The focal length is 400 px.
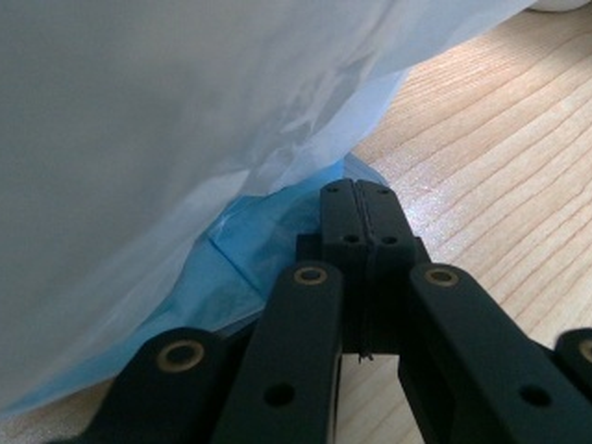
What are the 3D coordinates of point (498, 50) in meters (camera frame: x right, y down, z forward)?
(0.100, -0.085, 0.191)

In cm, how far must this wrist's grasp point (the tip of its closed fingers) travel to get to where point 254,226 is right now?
3.0

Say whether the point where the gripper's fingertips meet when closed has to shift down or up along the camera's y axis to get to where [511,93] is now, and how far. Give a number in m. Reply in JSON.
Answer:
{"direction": "up", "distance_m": 0.061}

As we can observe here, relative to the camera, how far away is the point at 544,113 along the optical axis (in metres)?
0.169

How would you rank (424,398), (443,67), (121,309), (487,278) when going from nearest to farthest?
(424,398) → (121,309) → (487,278) → (443,67)

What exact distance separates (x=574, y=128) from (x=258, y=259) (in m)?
0.155

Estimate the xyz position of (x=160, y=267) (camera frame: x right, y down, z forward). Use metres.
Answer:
(-0.034, 0.011, 0.104)

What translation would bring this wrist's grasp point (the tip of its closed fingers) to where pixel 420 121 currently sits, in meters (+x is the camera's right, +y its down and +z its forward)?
(0.032, -0.043, 0.048)

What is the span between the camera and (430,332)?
64 mm

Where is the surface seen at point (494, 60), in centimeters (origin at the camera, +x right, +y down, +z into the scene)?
(9.6, -7.8, 18.6)

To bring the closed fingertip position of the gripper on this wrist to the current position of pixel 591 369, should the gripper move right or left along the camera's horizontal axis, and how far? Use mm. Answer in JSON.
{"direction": "right", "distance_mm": 22}

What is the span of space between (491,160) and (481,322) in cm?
11.1

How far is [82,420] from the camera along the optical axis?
8.5cm

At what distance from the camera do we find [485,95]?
17.1 centimetres

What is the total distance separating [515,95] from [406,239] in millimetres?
134

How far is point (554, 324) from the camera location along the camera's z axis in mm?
117

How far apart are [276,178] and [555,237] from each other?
0.100 meters

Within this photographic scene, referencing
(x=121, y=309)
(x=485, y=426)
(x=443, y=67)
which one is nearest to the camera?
(x=485, y=426)

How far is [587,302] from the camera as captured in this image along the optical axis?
0.400 ft

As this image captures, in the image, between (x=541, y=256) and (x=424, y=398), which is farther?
(x=541, y=256)

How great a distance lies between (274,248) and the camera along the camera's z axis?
10.5 centimetres

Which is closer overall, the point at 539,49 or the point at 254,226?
the point at 254,226

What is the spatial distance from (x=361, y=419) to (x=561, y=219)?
0.103 metres

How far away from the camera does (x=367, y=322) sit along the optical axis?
0.277ft

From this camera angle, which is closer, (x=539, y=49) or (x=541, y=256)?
(x=541, y=256)

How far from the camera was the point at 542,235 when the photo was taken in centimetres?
13.4

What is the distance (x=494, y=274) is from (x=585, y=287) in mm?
32
